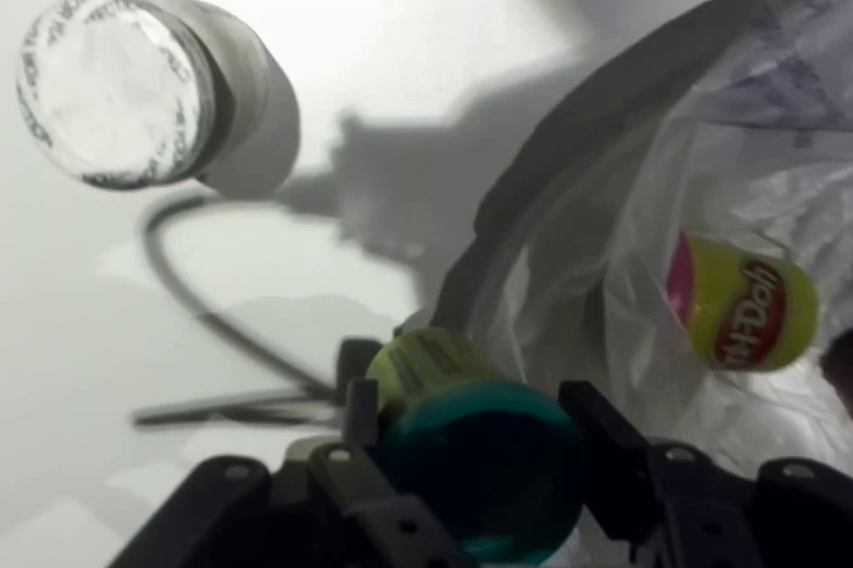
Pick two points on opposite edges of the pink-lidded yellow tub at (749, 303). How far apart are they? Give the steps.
Physical size ≈ 3.7 cm
Edges: (724, 370), (754, 253)
Apparent size = √((754 − 724)² + (370 − 253)²) = 121 px
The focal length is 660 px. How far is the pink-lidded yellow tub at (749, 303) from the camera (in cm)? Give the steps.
Distance from the camera = focal length × physical size ÷ apparent size = 660 × 3.7 ÷ 121 = 20.2 cm
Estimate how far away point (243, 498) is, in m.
0.110
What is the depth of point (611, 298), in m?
0.202
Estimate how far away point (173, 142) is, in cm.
14.1
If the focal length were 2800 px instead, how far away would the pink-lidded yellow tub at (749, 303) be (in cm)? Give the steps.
Distance from the camera = focal length × physical size ÷ apparent size = 2800 × 3.7 ÷ 121 = 85.6 cm
